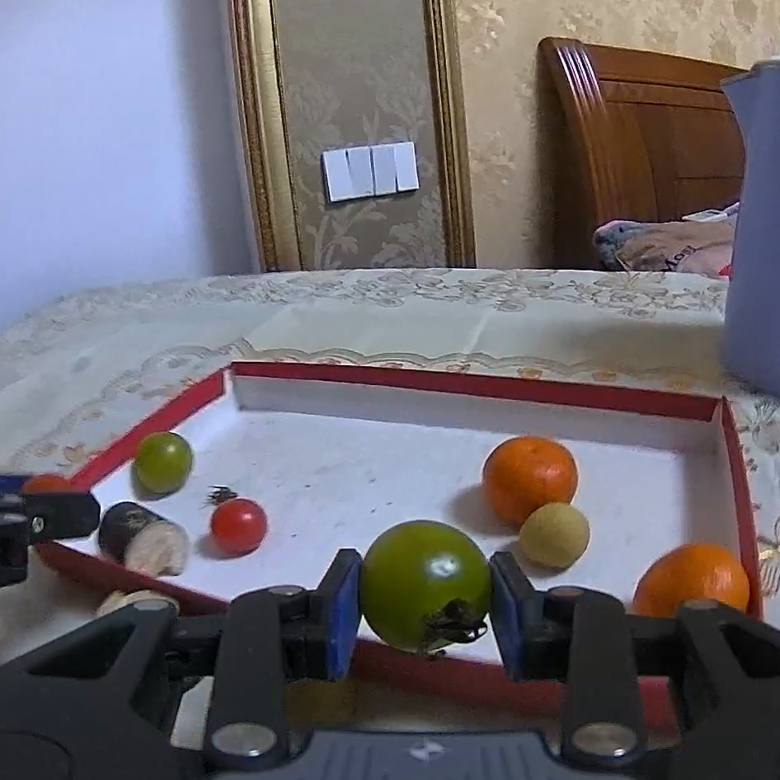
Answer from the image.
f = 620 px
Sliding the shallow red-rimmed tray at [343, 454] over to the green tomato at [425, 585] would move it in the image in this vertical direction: down.
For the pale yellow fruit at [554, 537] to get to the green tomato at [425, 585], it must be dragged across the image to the left.
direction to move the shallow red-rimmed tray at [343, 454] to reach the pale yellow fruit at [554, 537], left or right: right
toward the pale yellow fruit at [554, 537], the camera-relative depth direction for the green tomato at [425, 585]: farther
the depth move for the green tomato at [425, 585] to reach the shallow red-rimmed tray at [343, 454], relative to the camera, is farther
